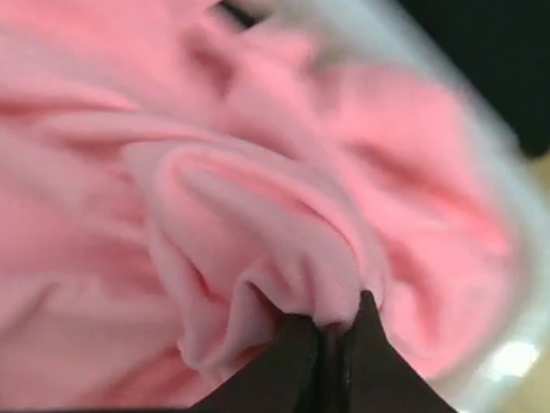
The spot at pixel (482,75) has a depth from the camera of 308 mm.
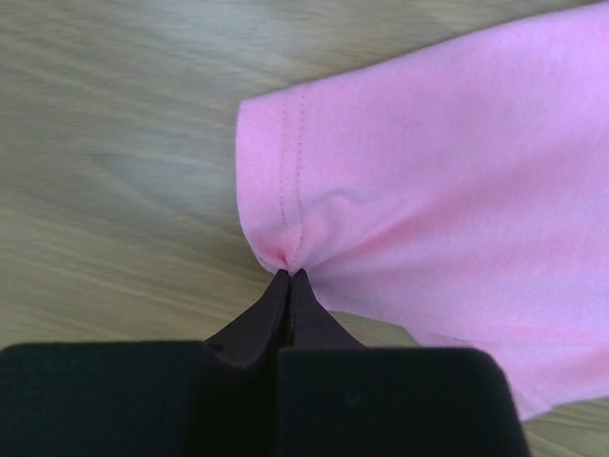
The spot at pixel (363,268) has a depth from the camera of 145 mm.
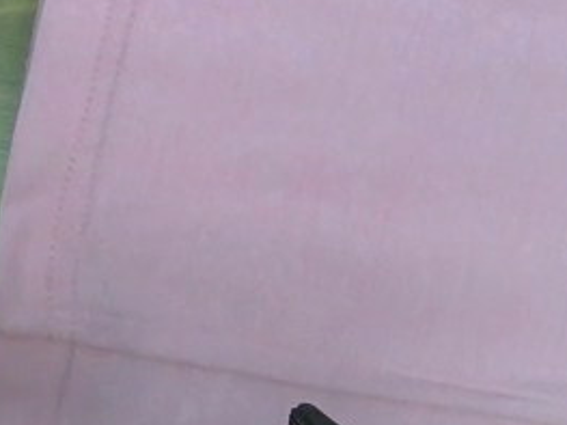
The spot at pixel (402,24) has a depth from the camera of 233 mm.
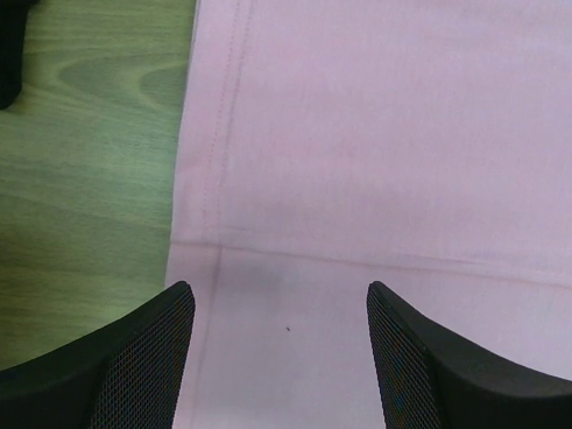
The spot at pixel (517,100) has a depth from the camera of 220 mm.
